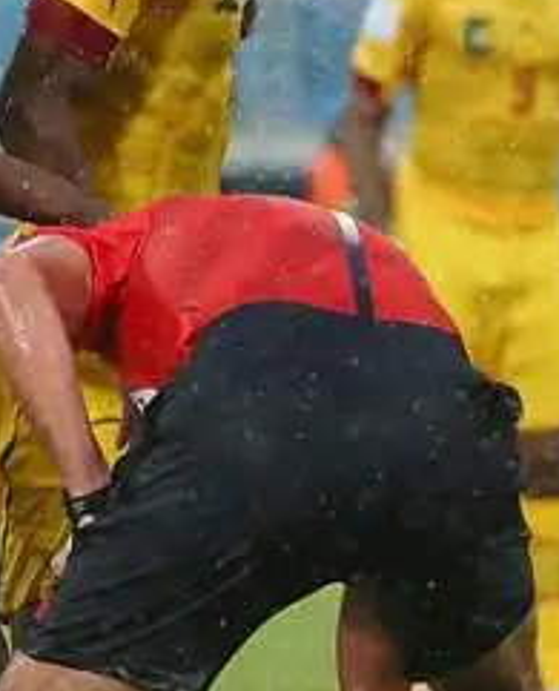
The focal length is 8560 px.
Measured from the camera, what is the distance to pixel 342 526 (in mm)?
10900

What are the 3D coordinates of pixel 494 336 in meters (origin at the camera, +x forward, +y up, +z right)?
(22.29, 0.02, 0.56)

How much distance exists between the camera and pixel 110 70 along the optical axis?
1295 centimetres

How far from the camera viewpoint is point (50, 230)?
37.0 ft

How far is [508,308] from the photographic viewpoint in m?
22.3

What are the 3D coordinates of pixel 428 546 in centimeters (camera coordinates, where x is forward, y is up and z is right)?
(1103, -26, 19)

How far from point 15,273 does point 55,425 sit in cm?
22

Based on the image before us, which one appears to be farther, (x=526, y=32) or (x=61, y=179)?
(x=526, y=32)

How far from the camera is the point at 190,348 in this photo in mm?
11047

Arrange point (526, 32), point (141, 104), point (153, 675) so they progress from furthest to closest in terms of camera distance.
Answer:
point (526, 32)
point (141, 104)
point (153, 675)

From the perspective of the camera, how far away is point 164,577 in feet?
35.5

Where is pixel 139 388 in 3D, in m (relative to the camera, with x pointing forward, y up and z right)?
(11.16, -0.06, -0.18)

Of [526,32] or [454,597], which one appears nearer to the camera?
[454,597]

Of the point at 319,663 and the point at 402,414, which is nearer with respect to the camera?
the point at 402,414

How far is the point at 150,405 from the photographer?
11.0 metres

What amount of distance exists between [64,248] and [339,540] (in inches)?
20.7

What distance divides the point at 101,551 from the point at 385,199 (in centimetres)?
1112

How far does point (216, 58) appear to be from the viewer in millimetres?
13096

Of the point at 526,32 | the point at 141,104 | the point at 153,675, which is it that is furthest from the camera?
the point at 526,32

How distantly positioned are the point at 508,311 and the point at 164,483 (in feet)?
37.7

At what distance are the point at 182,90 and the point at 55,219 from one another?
1062mm

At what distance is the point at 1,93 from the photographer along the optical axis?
12.7m

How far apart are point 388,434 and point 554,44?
37.7 ft
